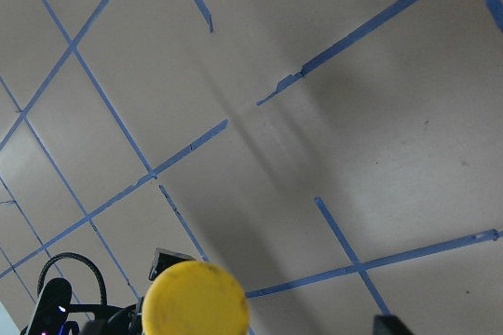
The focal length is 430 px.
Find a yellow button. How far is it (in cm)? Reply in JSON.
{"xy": [196, 309], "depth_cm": 24.3}
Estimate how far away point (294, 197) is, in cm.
55.0
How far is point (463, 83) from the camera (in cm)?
39.4
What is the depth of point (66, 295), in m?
0.366
